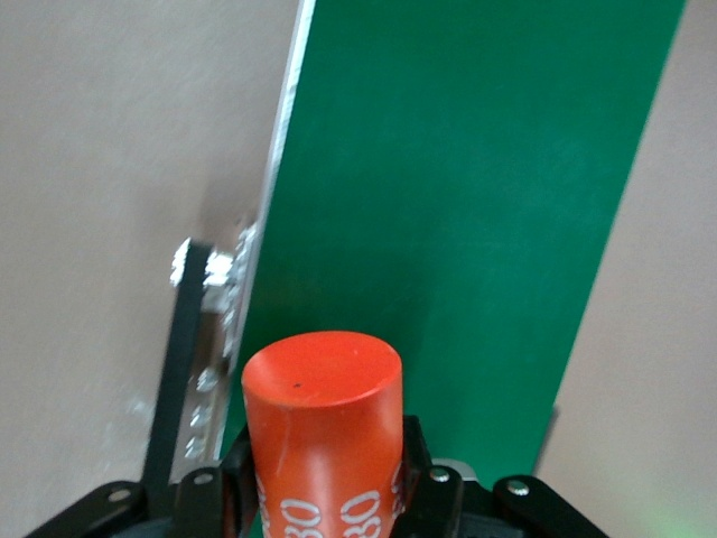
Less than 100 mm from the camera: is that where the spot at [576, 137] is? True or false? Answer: False
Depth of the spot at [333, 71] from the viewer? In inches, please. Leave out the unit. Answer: 5.7
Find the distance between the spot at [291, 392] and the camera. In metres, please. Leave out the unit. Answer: 0.113
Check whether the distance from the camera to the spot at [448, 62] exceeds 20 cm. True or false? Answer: False
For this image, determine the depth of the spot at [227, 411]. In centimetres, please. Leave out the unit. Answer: 16.0
